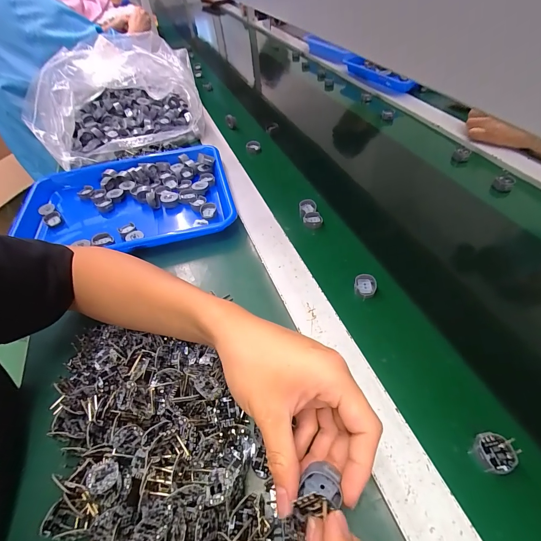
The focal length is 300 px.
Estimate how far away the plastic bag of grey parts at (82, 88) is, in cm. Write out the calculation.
Endpoints: (23, 119), (193, 74)
True size ≈ 38.0 cm
Apparent size = √((193 - 23)² + (119 - 74)²) = 176 px
Distance from the camera = focal length · true size / apparent size = 300 · 38.0 / 176 = 64.8 cm
